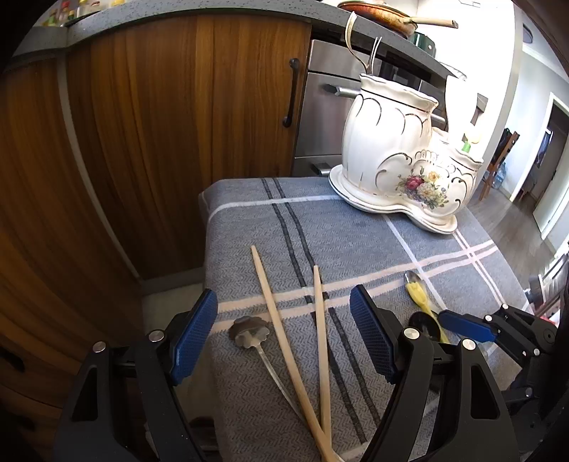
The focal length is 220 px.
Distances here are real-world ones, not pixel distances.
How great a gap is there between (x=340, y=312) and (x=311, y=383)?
0.06 m

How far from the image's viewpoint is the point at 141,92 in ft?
0.83

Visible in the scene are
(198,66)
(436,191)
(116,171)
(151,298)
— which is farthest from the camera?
(151,298)

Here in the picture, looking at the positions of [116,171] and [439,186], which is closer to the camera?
[439,186]

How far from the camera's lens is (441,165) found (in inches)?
6.81

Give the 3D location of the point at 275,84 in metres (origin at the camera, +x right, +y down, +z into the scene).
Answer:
(-0.017, -0.290, 0.351)

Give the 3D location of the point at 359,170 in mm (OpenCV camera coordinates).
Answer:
(76, -66, 209)

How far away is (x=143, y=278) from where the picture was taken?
56.0cm

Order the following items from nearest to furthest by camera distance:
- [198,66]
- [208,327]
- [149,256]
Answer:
1. [208,327]
2. [198,66]
3. [149,256]

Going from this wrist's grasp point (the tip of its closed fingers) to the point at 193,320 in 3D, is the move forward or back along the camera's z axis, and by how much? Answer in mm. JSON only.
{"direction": "back", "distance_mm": 47}

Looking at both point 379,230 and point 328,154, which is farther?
point 328,154

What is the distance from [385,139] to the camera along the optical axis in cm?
16.9

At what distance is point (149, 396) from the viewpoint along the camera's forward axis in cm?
4.1

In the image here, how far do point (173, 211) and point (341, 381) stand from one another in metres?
0.47

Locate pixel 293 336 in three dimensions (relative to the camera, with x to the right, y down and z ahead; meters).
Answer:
(0.007, 0.071, 0.142)

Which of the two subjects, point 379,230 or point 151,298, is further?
point 151,298

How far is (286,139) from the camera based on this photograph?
17.80 inches

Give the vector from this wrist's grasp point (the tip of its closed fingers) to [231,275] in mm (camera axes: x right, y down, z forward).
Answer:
(-43, -2, 41)

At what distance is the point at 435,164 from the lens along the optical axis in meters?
0.18

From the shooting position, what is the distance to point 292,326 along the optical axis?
5.80 inches

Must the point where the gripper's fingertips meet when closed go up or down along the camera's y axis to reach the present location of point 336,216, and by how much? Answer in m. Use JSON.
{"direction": "up", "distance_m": 0.055}

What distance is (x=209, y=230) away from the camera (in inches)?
8.47

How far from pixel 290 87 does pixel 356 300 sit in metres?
0.42

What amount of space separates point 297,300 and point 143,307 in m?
0.67

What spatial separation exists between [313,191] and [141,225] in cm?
41.5

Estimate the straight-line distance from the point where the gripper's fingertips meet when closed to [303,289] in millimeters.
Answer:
44

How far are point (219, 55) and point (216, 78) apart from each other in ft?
0.15
